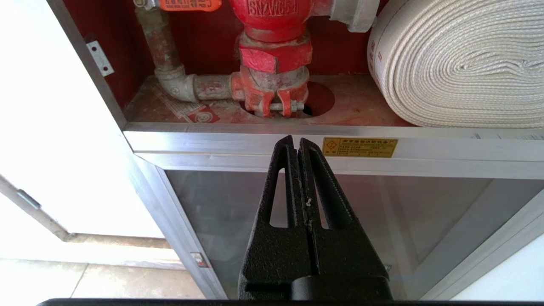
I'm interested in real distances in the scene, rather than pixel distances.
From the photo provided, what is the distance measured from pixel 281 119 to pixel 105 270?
48.03 inches

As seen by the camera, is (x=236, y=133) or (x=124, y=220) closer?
(x=236, y=133)

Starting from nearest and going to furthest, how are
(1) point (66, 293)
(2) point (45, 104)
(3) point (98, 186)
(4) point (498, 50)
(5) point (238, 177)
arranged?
(4) point (498, 50) → (5) point (238, 177) → (2) point (45, 104) → (3) point (98, 186) → (1) point (66, 293)

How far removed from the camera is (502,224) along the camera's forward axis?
44.6 cm

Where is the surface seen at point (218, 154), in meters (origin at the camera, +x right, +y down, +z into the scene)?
(-0.071, 0.001, 0.372)

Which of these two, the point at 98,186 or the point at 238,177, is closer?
the point at 238,177

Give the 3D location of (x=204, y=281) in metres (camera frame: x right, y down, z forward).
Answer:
(-0.182, 0.350, 0.746)

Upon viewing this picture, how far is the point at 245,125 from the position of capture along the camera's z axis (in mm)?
351

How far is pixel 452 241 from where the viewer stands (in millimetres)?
495

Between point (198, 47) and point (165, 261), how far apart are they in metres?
0.98

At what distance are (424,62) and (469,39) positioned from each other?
0.146 feet

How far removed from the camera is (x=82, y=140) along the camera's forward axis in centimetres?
68.9

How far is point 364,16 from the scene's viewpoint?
280 mm

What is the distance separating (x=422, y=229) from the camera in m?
0.47

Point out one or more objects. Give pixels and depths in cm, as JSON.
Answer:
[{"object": "yellow label", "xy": [359, 147], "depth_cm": 34.1}]

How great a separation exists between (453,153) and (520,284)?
0.38 m

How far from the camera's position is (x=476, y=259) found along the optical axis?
53.4 centimetres

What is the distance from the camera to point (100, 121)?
1.131 ft
